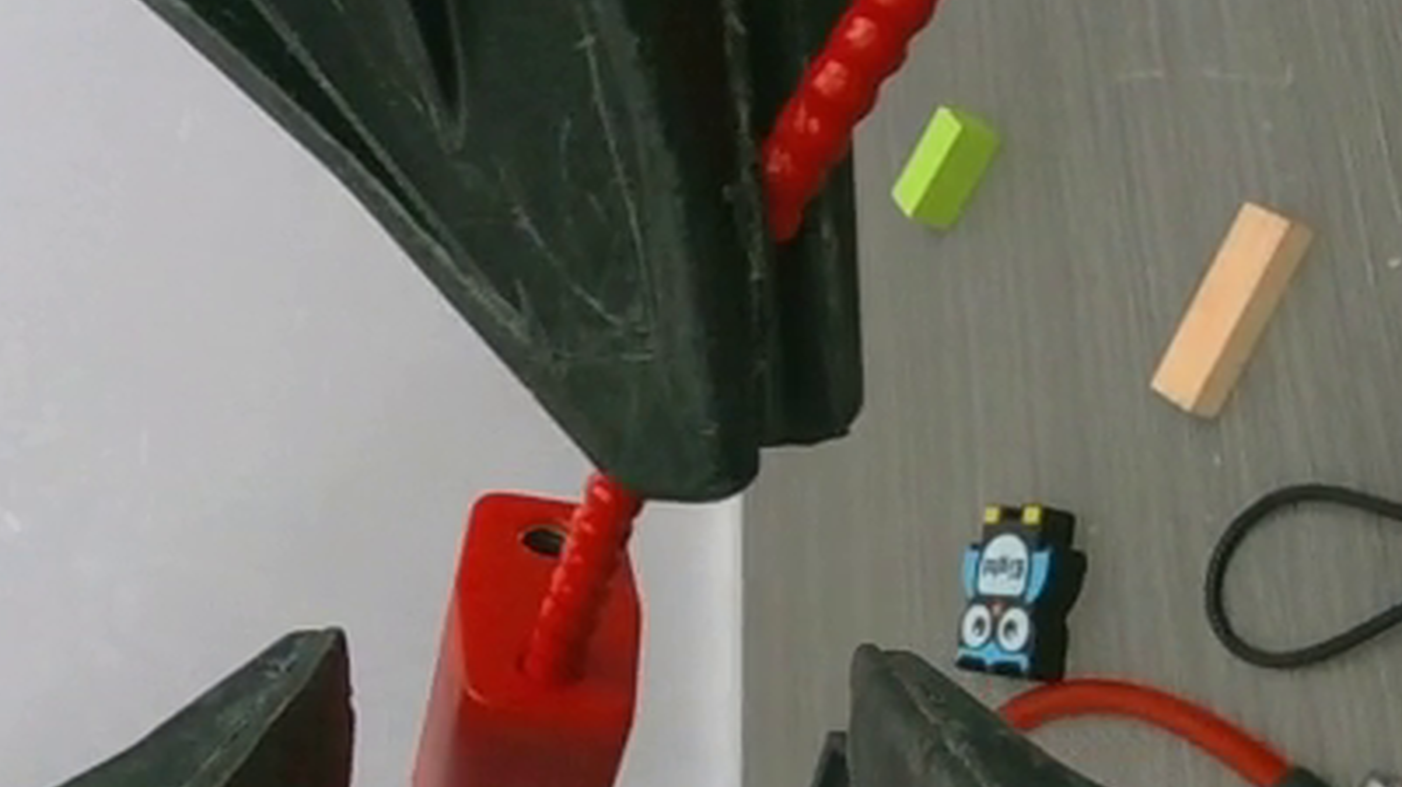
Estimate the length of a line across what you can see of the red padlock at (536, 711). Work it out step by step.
True size ≈ 1.9 cm
Opposite edges: (434, 689), (629, 732)
Size in the image = √((629 − 434)² + (732 − 689)²) = 200 px
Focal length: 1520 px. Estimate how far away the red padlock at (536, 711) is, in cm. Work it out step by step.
Distance from the camera = focal length × true size ÷ size in the image = 1520 × 1.9 ÷ 200 = 14.4 cm
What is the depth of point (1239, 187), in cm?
56.6
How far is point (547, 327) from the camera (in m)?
0.122
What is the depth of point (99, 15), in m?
0.804
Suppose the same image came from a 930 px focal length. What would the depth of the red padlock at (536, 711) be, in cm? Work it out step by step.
Distance from the camera = focal length × true size ÷ size in the image = 930 × 1.9 ÷ 200 = 8.8 cm
